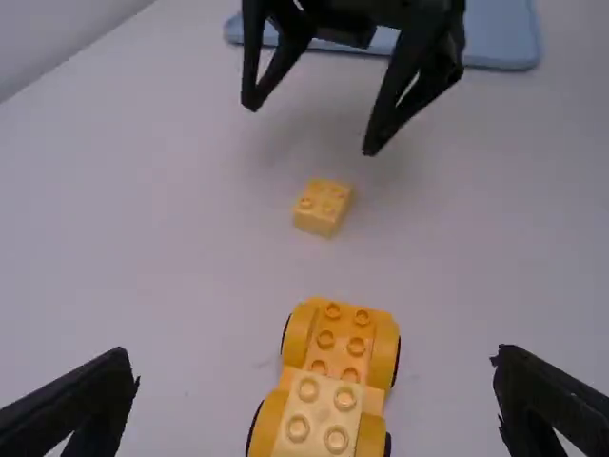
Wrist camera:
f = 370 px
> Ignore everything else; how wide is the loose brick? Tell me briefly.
1.4in wide.
